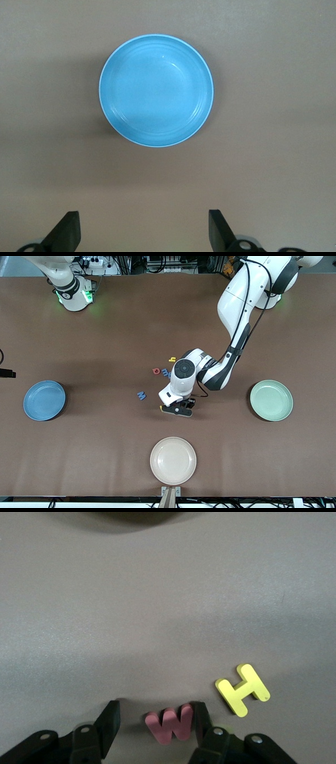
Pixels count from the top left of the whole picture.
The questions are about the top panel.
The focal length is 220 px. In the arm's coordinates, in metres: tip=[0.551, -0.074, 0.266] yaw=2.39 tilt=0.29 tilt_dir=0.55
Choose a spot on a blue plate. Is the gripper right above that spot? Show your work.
Blue plate: at (156, 90)
Going straight down, the gripper lands at: (163, 110)
Gap right in the picture ≈ -0.011 m
Gap up in the picture ≈ 0.037 m
Picture right, in the arm's axes = (cos(yaw), sin(yaw)) = (cos(2.39), sin(2.39)) = (-0.731, 0.683)
Picture up, in the arm's axes = (-sin(yaw), cos(yaw)) = (-0.683, -0.731)
Move = gap right × picture right + gap up × picture up = -0.011 × (-0.731, 0.683) + 0.037 × (-0.683, -0.731) = (-0.017, -0.035) m
New position = tip + move = (0.551, -0.074) + (-0.017, -0.035) = (0.534, -0.109) m
Distance to move = √((-0.017)² + (-0.035)²) = 0.039 m
Lined up (within 0.02 m)? 0.039 ≥ 0.02, so no
